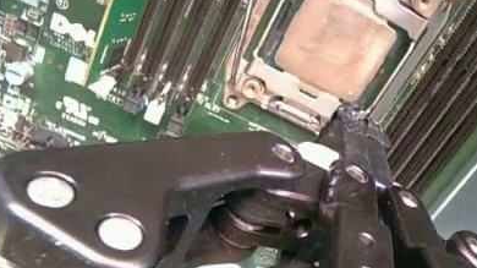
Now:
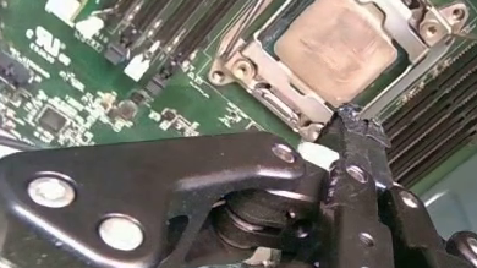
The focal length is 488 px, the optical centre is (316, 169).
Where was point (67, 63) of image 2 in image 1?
[97, 122]
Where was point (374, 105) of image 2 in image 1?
[389, 90]
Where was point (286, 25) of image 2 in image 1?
[281, 35]
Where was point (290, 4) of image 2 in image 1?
[279, 14]
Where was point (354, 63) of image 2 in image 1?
[355, 54]
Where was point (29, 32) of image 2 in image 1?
[58, 103]
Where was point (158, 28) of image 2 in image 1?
[166, 70]
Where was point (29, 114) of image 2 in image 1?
hidden
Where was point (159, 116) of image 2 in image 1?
hidden
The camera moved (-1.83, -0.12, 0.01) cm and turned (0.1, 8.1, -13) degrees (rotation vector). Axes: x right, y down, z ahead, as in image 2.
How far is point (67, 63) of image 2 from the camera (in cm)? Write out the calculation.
Match in image 1: (97, 122)
Lens distortion: small
Corrected for the turn = (97, 122) rotated by (-0.1, -8.1, 13) degrees = (27, 59)
Parallax in x = 27 − 67 = -40 px
Pixels from centre = 27 − 316 = -289 px
Depth = (focal length × move right − pixels from centre × move ahead) ÷ parallax = (488 × (-1.83) − (-289) × 0.01) ÷ (-40) = (-893.04 − (-2.89)) ÷ (-40) = -890.15 ÷ (-40) = 22.3 cm
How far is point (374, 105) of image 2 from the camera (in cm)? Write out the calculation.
Match in image 1: (389, 90)
Lens distortion: small
Corrected for the turn = (389, 90) rotated by (-0.1, -8.1, 13) degrees = (336, 102)
Parallax in x = 336 − 374 = -38 px
Pixels from centre = 336 − 316 = 20 px
Depth = (focal length × move right − pixels from centre × move ahead) ÷ parallax = (488 × (-1.83) − 20 × 0.01) ÷ (-38) = (-893.04 − 0.2) ÷ (-38) = -893.24 ÷ (-38) = 23.5 cm
